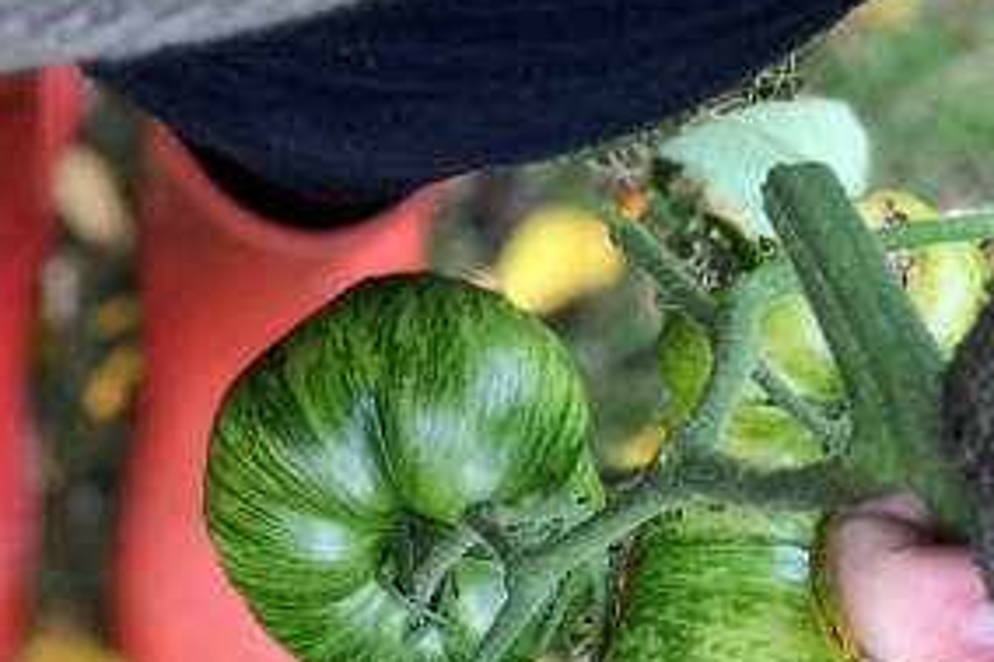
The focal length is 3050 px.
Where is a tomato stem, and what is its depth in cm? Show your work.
Pixel: (869, 334)
Opposite edges: (792, 166), (960, 534)
Span in the image = √((960 - 792)² + (534 - 166)²) = 405 px
Physical span ≈ 6.2 cm
Depth = focal length · physical span / span in the image = 3050 · 6.2 / 405 = 46.7 cm
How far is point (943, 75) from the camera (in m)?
1.150
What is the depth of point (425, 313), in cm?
56.9
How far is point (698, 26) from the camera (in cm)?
59.3
